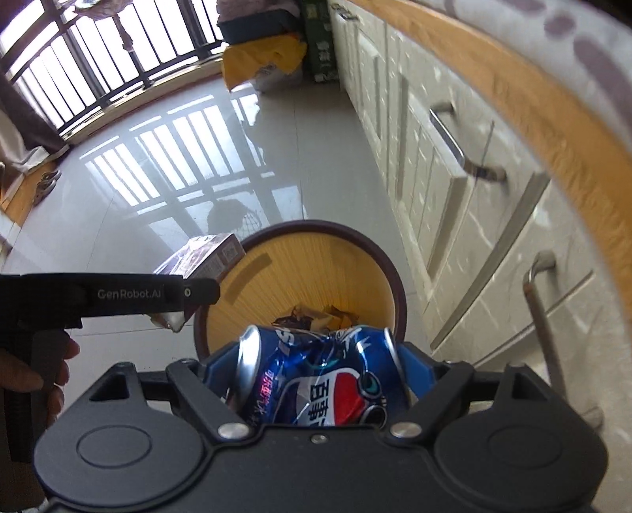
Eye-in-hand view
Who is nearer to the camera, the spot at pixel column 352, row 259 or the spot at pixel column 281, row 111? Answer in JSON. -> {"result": "spot at pixel column 352, row 259"}
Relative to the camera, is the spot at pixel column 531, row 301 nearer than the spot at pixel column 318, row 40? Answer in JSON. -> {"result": true}
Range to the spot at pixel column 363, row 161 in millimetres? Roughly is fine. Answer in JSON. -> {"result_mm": 805}
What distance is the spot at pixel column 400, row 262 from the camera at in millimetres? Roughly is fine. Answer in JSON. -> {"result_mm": 626}
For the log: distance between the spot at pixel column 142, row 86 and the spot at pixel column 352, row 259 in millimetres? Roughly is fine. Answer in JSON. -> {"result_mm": 2044}
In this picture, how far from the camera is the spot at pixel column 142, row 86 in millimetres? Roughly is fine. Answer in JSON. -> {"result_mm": 1407}
